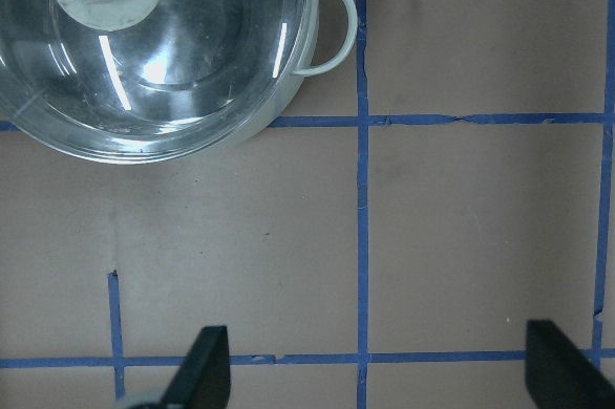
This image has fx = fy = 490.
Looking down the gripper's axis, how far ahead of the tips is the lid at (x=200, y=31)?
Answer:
25.5 centimeters
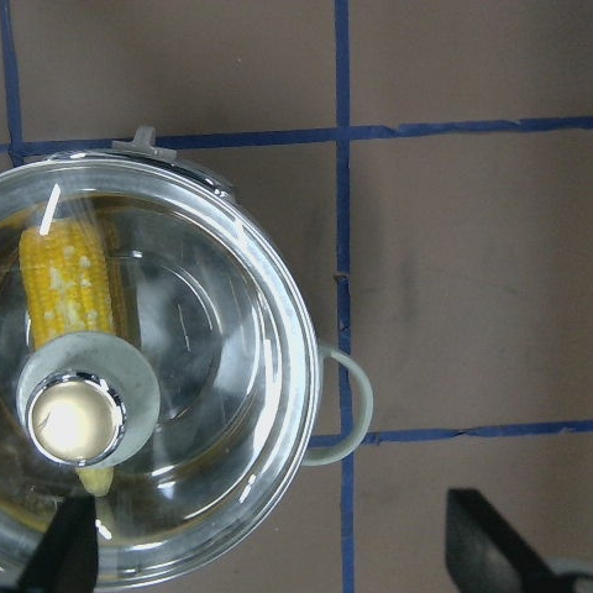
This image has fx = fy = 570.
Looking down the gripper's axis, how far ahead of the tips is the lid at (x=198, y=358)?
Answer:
24.2 centimeters
